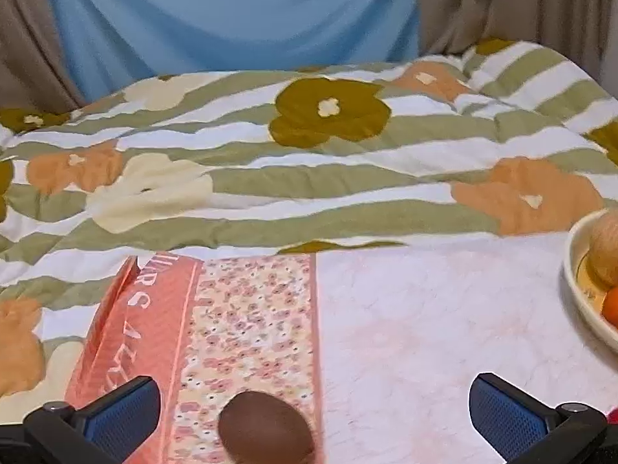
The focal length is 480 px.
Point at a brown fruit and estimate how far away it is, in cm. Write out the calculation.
Location: (266, 434)
Opposite edges: (218, 417), (315, 455)
Size in pixels = √((315 - 218)² + (455 - 417)²) = 104 px
Physical size ≈ 6.6 cm
Depth = focal length · physical size / size in pixels = 480 · 6.6 / 104 = 30.5 cm
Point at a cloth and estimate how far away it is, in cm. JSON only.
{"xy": [420, 332], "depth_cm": 37.2}
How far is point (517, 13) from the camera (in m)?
1.143
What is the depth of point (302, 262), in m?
0.446
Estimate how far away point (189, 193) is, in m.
0.855
